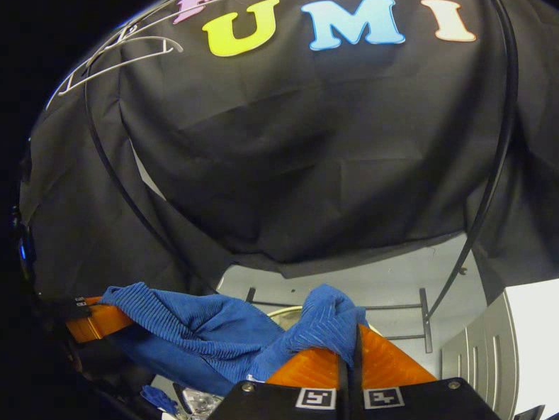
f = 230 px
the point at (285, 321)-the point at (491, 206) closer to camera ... point at (285, 321)
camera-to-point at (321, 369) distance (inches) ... 3.1
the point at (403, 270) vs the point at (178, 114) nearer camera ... point at (178, 114)
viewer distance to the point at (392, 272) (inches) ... 38.0
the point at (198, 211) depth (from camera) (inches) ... 41.8
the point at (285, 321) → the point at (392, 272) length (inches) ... 26.1
